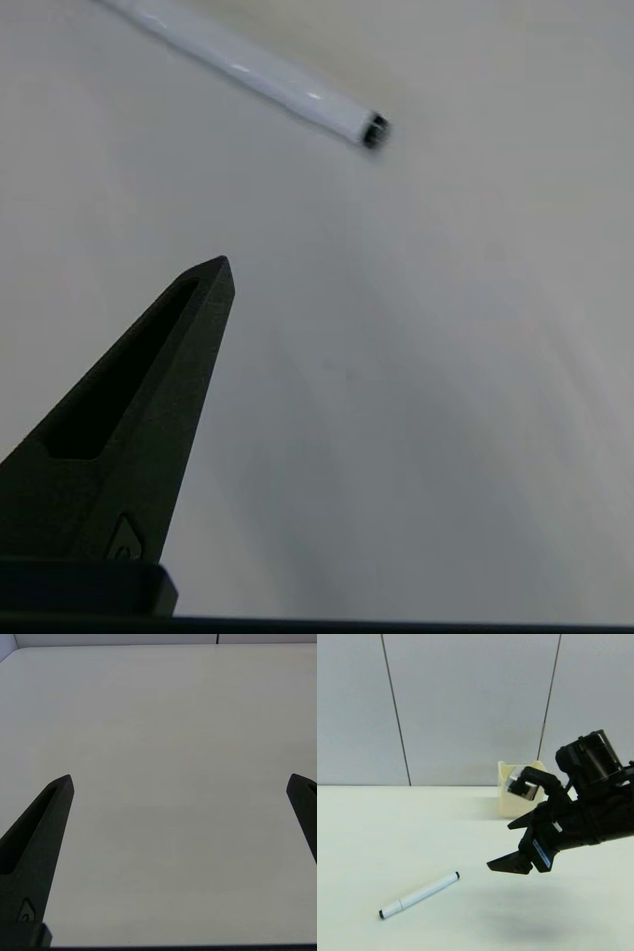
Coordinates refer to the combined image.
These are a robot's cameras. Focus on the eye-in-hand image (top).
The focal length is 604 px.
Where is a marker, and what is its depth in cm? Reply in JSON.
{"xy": [229, 55], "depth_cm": 26.5}
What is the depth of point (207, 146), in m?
0.262
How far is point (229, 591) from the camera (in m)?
0.228
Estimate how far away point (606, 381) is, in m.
0.240
